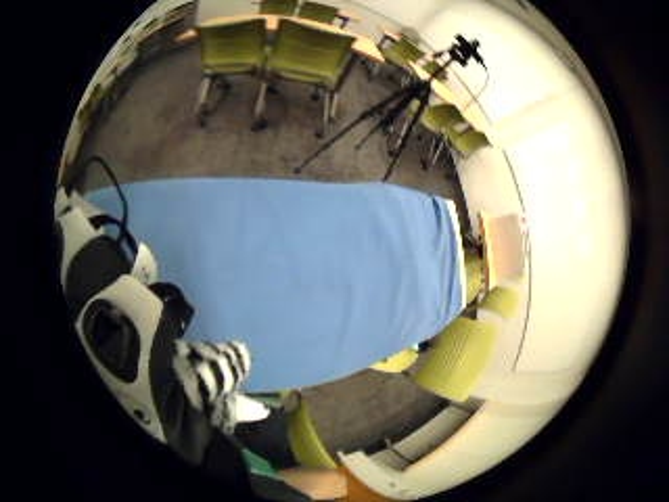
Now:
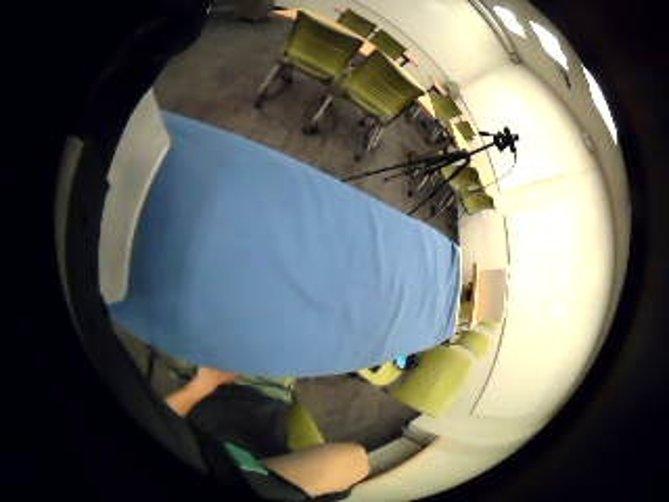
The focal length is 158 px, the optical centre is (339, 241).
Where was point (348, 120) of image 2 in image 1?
[299, 100]
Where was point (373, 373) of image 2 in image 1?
[384, 363]
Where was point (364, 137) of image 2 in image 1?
[321, 110]
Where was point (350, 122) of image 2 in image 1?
[301, 101]
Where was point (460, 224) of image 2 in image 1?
[460, 171]
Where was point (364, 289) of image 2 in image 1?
[284, 297]
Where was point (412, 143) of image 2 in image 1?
[381, 100]
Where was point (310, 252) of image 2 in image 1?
[204, 271]
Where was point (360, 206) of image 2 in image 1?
[255, 196]
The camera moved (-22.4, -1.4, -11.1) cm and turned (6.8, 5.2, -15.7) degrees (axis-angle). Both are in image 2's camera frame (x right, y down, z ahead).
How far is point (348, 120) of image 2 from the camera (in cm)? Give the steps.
In image 1: (299, 100)
Lens distortion: too large to triangulate
Depth ≈ 140.5 cm
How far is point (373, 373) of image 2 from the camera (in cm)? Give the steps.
In image 1: (384, 363)
Lens distortion: too large to triangulate
Depth ≈ 74.6 cm
